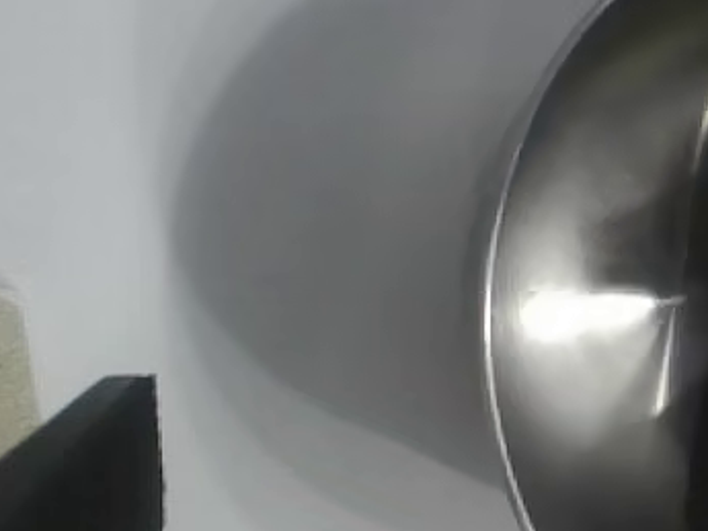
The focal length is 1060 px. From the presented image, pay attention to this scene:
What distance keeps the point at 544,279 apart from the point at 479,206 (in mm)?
39

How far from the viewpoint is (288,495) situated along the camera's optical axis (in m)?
0.33

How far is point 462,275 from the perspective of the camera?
329 millimetres

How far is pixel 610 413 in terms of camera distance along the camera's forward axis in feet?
1.02

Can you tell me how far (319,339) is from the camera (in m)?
0.32

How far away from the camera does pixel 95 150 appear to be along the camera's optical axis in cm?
31.0

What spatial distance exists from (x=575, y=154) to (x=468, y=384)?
82mm

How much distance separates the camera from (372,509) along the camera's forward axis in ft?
1.08

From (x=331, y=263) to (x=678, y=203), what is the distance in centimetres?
10.6

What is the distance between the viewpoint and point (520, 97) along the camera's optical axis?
0.33m

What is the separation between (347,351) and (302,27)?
100 mm

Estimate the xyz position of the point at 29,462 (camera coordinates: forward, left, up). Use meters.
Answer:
(0.100, 0.029, -0.018)

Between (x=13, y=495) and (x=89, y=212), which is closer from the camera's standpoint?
(x=13, y=495)

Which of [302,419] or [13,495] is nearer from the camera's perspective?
[13,495]

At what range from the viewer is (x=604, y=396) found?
12.33 inches

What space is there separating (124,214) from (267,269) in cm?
4.4

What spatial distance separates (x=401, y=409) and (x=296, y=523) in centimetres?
4.6

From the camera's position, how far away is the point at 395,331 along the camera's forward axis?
0.33 meters

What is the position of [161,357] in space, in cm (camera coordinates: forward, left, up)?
(31.6, 5.6, -2.6)

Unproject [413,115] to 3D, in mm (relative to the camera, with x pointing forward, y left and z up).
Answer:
(326, -18, 46)

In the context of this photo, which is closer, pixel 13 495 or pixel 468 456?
pixel 13 495
